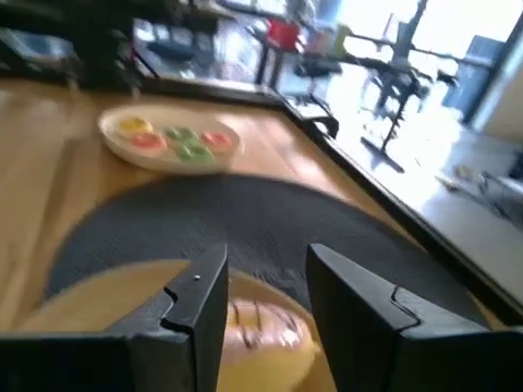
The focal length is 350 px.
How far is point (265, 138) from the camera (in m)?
0.617
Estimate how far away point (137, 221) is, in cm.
34.7
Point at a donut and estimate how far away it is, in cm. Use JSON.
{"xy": [135, 125], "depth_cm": 49.4}
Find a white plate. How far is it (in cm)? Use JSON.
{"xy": [166, 115], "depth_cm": 56.7}
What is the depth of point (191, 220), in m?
0.365
